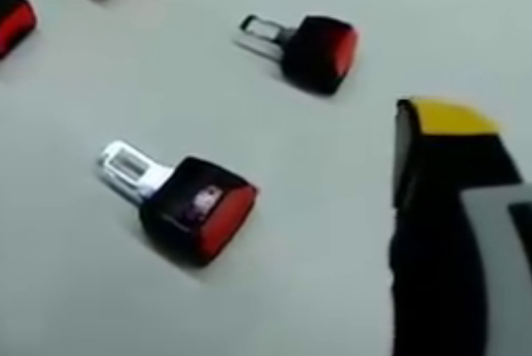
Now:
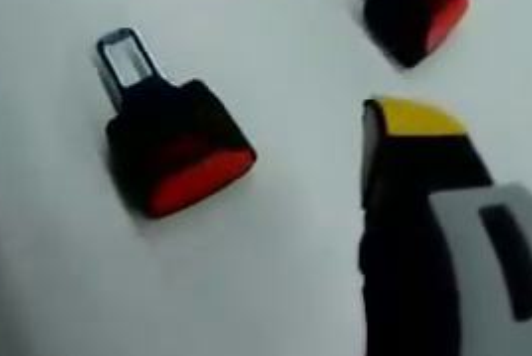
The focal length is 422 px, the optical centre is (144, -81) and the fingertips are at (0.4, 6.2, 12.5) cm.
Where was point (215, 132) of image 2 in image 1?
[222, 184]
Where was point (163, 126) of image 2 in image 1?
[181, 195]
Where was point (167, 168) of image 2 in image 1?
[199, 221]
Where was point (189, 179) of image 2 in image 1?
[219, 223]
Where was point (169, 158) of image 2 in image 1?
[197, 214]
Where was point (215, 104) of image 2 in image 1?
[211, 166]
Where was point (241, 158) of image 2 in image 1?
[248, 193]
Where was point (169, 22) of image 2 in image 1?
[140, 124]
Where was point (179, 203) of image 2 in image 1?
[219, 243]
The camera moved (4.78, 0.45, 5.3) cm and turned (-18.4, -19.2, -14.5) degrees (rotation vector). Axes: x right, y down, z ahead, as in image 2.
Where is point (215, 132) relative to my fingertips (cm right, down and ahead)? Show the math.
In image 1: (222, 184)
Lens distortion: too large to triangulate
Depth by eye ≈ 14.1 cm
Right of the camera ≈ 2.6 cm
Down from the camera ≈ 7.9 cm
Offset = (right, down, depth) - fingertips = (2.6, 7.9, 14.1) - (0.4, 6.2, 12.5) = (2.2, 1.7, 1.6) cm
Would the fingertips close on that exact spot? no
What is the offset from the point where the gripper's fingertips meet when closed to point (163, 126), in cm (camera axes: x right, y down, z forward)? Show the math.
In image 1: (181, 195)
Lens distortion: too large to triangulate
Depth by eye ≈ 14.7 cm
Right of the camera ≈ 0.7 cm
Down from the camera ≈ 7.9 cm
Offset = (right, down, depth) - fingertips = (0.7, 7.9, 14.7) - (0.4, 6.2, 12.5) = (0.3, 1.7, 2.2) cm
Would the fingertips close on that exact spot? no
